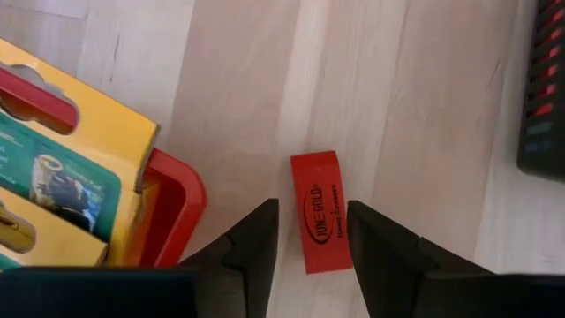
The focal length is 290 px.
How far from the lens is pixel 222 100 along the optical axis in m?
0.129

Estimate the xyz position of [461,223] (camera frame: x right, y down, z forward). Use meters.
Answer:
(0.078, 0.027, 0.125)

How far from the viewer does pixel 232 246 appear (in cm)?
6.7

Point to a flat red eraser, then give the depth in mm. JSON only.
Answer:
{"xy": [321, 210], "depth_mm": 120}

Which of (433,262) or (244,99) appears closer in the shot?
(433,262)

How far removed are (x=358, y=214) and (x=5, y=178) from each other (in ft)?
0.341

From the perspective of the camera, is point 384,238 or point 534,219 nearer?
point 384,238

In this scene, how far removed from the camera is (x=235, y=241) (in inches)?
2.76

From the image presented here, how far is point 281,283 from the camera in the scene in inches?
4.95

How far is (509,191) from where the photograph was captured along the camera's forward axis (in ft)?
0.410

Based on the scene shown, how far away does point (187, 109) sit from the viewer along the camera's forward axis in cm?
13.0

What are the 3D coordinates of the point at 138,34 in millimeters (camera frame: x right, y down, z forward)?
(-68, -59, 131)

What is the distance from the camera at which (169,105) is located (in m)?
0.130

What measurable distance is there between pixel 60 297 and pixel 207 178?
0.305ft

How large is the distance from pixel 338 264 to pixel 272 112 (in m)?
0.071

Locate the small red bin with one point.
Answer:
(172, 208)

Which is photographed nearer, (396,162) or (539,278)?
(539,278)

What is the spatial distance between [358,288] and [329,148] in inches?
2.47

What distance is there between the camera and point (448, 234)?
12.5 centimetres
